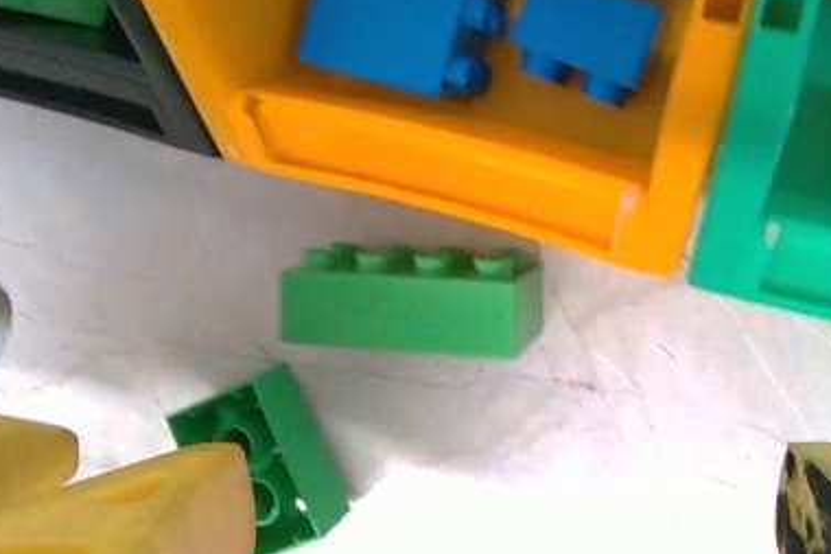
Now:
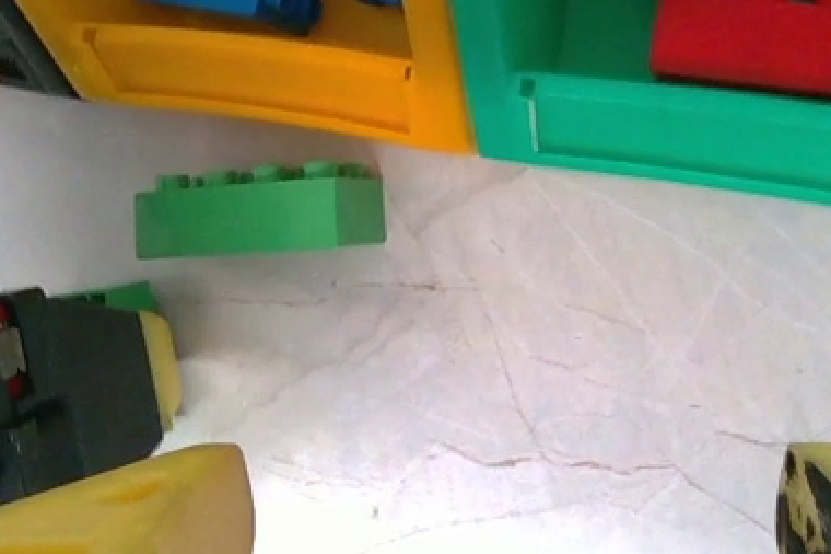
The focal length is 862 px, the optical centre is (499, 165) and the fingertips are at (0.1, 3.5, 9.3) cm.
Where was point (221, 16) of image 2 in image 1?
[396, 92]
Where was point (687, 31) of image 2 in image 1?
out of view
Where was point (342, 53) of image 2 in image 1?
[553, 164]
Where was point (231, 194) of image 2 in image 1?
[393, 287]
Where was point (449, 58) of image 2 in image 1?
[691, 197]
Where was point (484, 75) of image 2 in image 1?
[728, 219]
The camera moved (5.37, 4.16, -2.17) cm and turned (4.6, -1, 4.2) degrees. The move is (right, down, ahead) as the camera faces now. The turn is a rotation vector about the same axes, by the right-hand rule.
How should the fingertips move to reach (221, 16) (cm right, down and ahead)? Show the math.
Same point in image 1: (396, 92)
Lens distortion: small
Corrected for the turn = (396, 92) rotated by (-4.6, 1, -4.2) degrees = (409, 169)
Shift in x = 409 - 221 = 188 px
Pixels from centre = 409 - 499 = -90 px
Depth = (focal length * move right - pixels from centre * move ahead) / shift = (862 * 5.37 - (-90) * (-2.17)) / 188 = (4628.94 - 195.3) / 188 = 4433.64 / 188 = 23.6 cm
Right of the camera = (x - centre x) * depth / focal length = (221 - 499) * 23.6 / 862 = -7.6 cm
Down from the camera = (y - centre y) * depth / focal length = (16 - 165) * 23.6 / 862 = -4.1 cm
From the fingertips = (right, down, depth) - fingertips = (-7.6, -4.1, 23.6) - (0.1, 3.5, 9.3) = (-7.7, -7.6, 14.3) cm
If I closed now, would that point be between the fingertips? no
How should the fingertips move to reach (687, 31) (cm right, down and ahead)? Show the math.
Same point in image 1: out of view, so can't triangulate
Estimated depth: about 19.8 cm
Right of the camera = (x - centre x) * depth / focal length = (687 - 499) * 19.8 / 862 = 4.3 cm
Down from the camera = (y - centre y) * depth / focal length = (31 - 165) * 19.8 / 862 = -3.1 cm
From the fingertips = (right, down, depth) - fingertips = (4.3, -3.1, 19.8) - (0.1, 3.5, 9.3) = (4.2, -6.6, 10.5) cm
If I closed now, would that point be between the fingertips? no
